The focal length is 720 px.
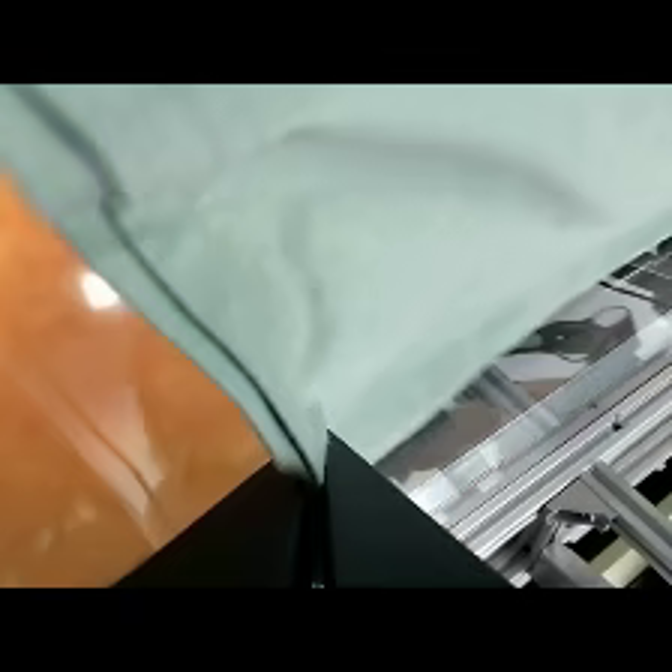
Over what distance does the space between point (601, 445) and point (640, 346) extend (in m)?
0.083

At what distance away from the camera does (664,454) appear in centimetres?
58.2

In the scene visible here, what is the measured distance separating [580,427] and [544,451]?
3.3 cm

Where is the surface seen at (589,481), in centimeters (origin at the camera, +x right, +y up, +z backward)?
(16.3, -7.9, -42.4)

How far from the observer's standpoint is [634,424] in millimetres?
458

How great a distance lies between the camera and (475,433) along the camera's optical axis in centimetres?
32.9

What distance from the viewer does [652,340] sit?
389 mm

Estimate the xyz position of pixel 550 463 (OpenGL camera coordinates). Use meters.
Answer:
(0.141, -0.069, -0.428)

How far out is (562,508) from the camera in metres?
0.420

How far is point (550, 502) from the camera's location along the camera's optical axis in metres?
0.421

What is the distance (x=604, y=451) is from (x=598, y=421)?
0.019m

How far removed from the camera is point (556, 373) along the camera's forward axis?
34.9cm

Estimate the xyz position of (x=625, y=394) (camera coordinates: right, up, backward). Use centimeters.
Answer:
(19.8, -3.0, -45.7)

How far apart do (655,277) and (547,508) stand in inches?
5.75

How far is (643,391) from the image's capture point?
461 mm

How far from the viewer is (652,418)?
46.3 centimetres
